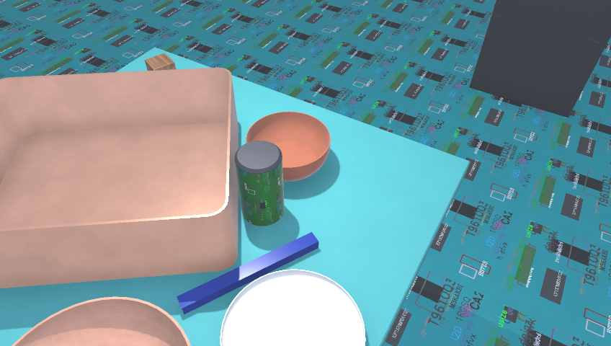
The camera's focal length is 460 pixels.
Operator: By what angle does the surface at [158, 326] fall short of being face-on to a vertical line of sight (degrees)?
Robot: 50°
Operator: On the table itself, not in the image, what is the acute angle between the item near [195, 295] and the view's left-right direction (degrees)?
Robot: 31°
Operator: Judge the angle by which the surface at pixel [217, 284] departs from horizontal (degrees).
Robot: 0°
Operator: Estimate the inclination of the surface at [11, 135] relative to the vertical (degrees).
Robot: 0°
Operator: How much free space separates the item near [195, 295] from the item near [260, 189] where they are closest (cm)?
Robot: 5.1 centimeters
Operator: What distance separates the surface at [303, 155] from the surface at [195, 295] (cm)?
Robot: 30.9 centimeters
